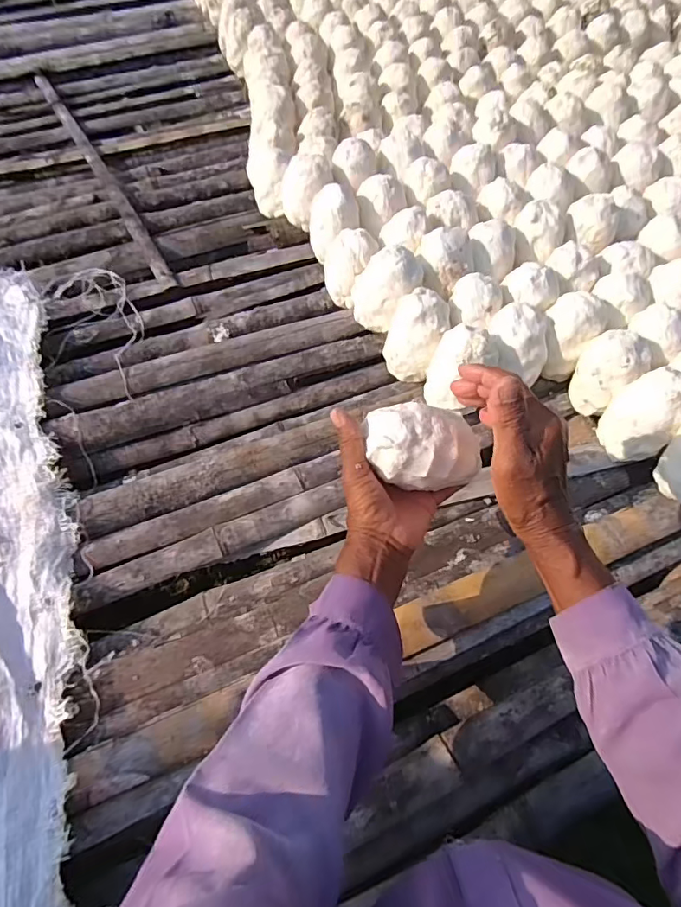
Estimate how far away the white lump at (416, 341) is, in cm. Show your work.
Opposite edges: (437, 293), (395, 377)
Actual size ≈ 12.6 cm
Size in pixels = √((437 - 395)² + (377 - 293)²) = 94 px
Focal length ≈ 520 px
Depth = focal length × actual size / size in pixels = 520 × 12.6 / 94 = 69.7 cm
